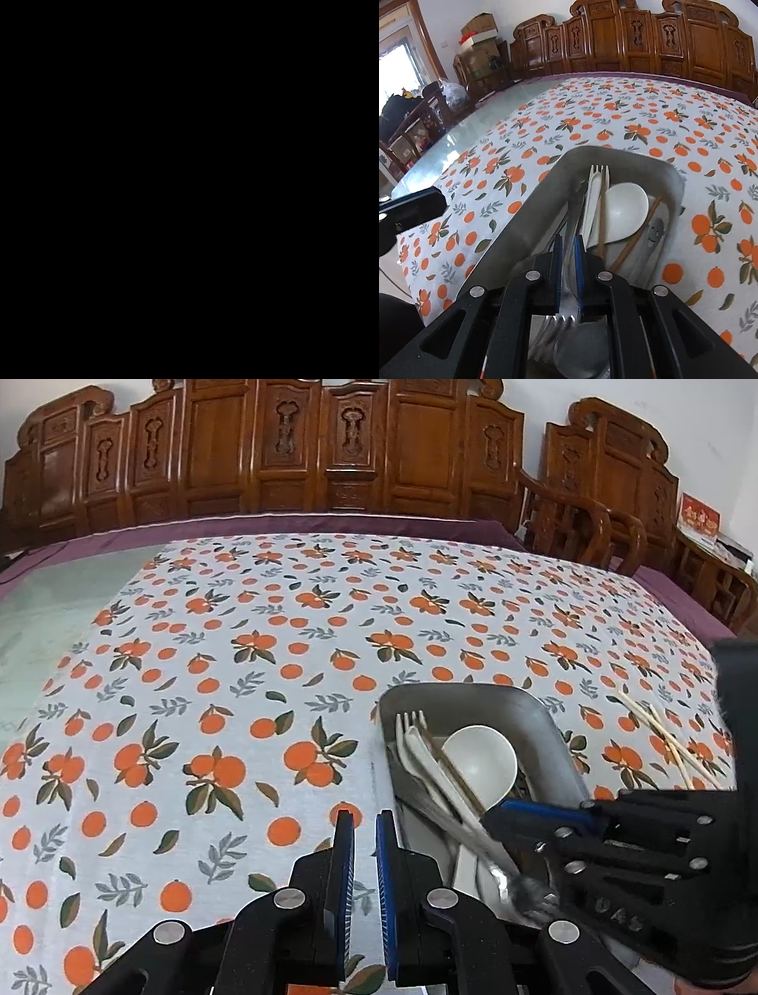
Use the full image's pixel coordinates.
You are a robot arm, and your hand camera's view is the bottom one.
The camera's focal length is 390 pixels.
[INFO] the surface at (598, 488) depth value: 1.215 m
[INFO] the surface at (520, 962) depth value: 0.060 m
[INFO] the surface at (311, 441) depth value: 1.113 m
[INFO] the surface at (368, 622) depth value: 0.435 m
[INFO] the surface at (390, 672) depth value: 0.363 m
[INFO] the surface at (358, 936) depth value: 0.181 m
